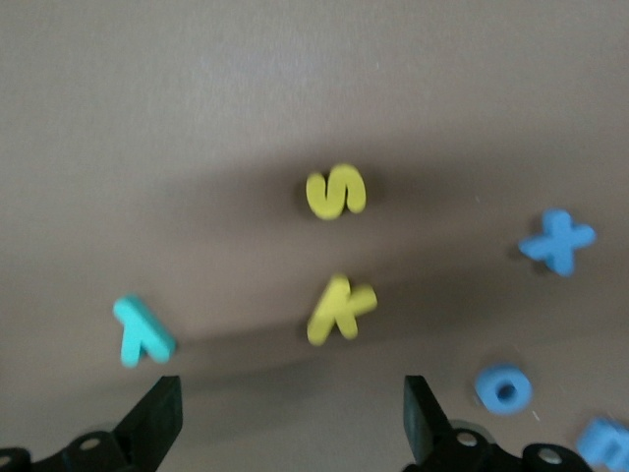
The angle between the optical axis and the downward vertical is 15 degrees.
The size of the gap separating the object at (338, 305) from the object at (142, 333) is 63 mm.
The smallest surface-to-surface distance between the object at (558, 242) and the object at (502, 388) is 52 mm.
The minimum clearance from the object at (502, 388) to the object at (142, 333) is 151 mm.
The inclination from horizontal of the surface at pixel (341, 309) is 6 degrees.
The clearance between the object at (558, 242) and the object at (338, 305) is 69 mm.
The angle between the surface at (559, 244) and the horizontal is 5 degrees.
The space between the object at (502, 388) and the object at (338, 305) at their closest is 70 mm.
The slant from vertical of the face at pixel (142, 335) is 82 degrees.
